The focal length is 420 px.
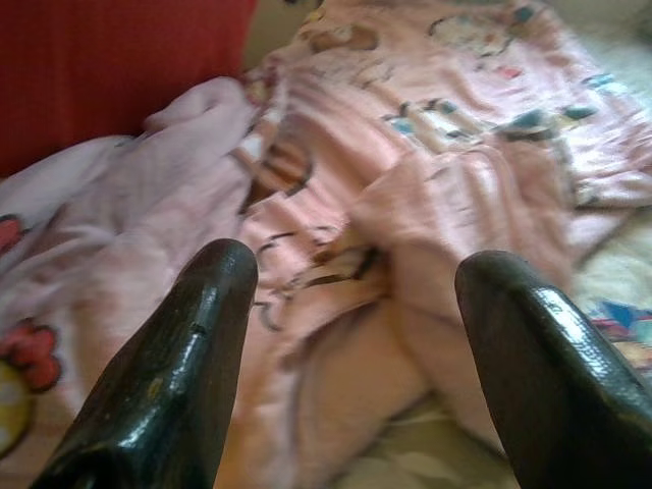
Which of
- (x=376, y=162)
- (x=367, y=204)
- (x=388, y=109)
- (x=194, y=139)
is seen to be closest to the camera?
(x=367, y=204)

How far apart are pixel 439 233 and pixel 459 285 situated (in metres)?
0.172

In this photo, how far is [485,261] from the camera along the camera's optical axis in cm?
9.1

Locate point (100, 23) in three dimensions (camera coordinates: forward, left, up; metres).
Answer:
(0.325, 0.182, 0.183)

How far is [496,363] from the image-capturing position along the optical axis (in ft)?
0.269

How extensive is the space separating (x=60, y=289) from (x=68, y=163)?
0.145m

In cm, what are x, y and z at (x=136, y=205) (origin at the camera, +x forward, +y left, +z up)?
(33.0, 15.4, 3.7)

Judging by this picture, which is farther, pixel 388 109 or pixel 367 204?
pixel 388 109

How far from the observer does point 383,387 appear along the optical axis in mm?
269

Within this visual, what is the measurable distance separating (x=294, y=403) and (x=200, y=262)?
0.597 ft

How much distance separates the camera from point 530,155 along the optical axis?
365 mm

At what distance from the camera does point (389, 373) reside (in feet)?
0.897

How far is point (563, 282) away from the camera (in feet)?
1.044

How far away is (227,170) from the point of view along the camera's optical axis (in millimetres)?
383

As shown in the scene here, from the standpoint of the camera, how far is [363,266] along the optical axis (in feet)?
1.025

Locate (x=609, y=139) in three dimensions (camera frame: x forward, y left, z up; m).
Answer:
(0.594, -0.417, 0.165)

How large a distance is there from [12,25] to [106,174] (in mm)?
123

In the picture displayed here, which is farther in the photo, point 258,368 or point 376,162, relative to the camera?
point 376,162

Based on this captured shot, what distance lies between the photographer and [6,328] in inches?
10.27

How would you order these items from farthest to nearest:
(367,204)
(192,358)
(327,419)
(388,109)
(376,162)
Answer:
1. (388,109)
2. (376,162)
3. (367,204)
4. (327,419)
5. (192,358)

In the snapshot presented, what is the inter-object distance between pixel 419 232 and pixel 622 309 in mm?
234

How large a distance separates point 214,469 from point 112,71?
40.1cm

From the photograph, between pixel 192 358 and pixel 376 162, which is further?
pixel 376 162
